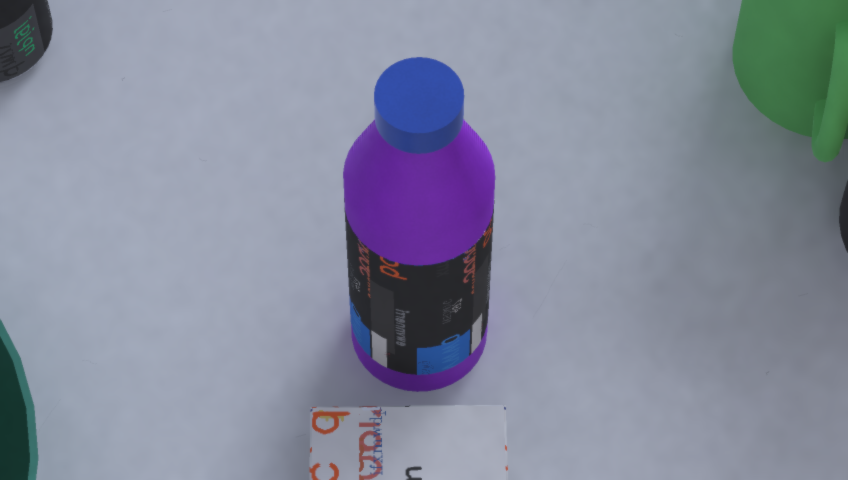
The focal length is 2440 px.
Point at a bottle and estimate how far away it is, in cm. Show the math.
Position in the image: (419, 231)
Edge pixels: (345, 224), (492, 224)
Size in the image = 492 - 345 = 147 px
Actual size ≈ 5.2 cm
Depth = focal length · actual size / size in the image = 2440 · 5.2 / 147 = 86.3 cm
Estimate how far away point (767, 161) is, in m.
0.998
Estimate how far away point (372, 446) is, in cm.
90.8
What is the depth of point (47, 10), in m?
1.009
